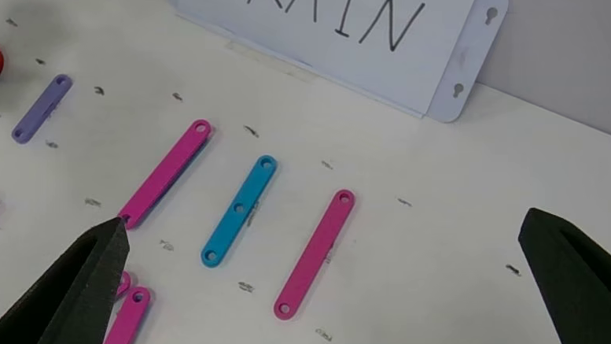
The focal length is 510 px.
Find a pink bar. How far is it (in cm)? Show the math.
Location: (338, 211)
Edges: (279, 318), (350, 191)
Size in pixels = sqrt((350 - 279)^2 + (318 - 191)^2) = 145 px
True size ≈ 13.0 cm
Distance = focal length * true size / size in pixels = 510 * 13.0 / 145 = 45.7 cm
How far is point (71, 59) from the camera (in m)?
0.550
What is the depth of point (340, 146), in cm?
48.1
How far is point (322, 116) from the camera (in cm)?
49.5
